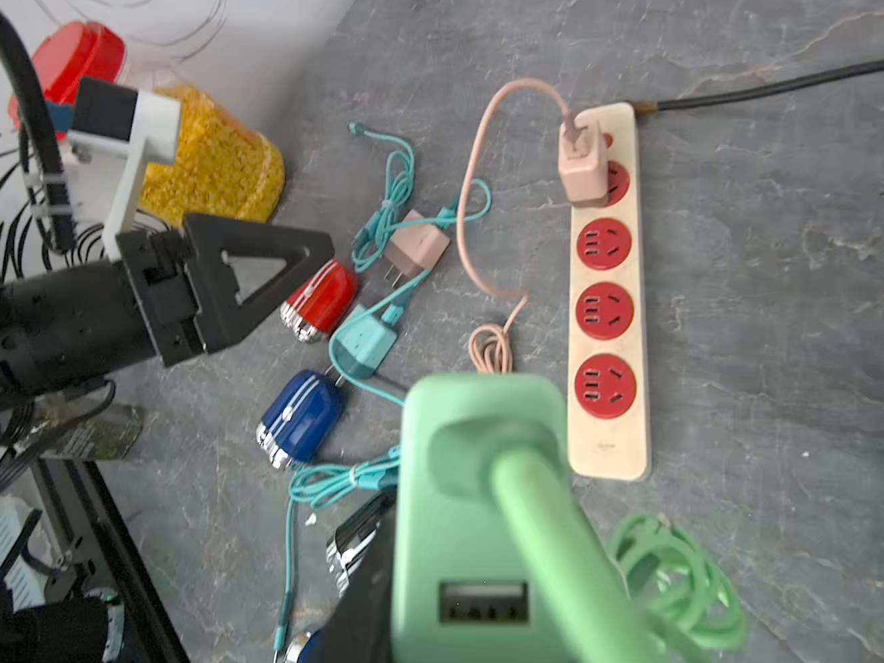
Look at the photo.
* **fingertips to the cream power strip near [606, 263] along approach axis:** 0.210 m
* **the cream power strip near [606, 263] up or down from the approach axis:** down
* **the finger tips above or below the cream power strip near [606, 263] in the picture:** below
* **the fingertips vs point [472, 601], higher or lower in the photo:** higher
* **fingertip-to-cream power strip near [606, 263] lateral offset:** right by 0.081 m
